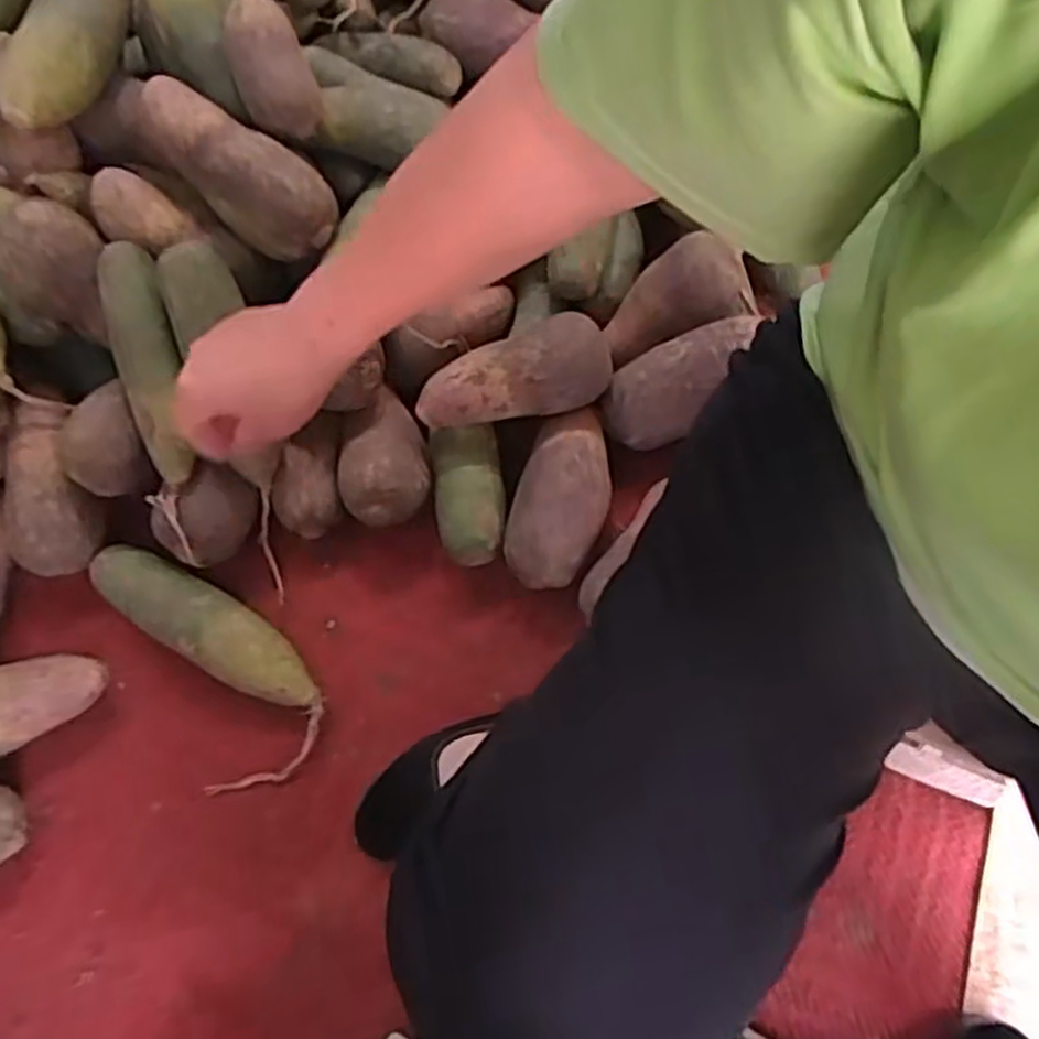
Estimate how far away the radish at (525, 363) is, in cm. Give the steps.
Edge pixels: (416, 414), (608, 344)
Actual size ≈ 17.2 cm
Apparent size = √((608 - 416)² + (414 - 344)²) = 204 px
Focal length ≈ 850 px
Depth = focal length × actual size / apparent size = 850 × 17.2 / 204 = 71.7 cm
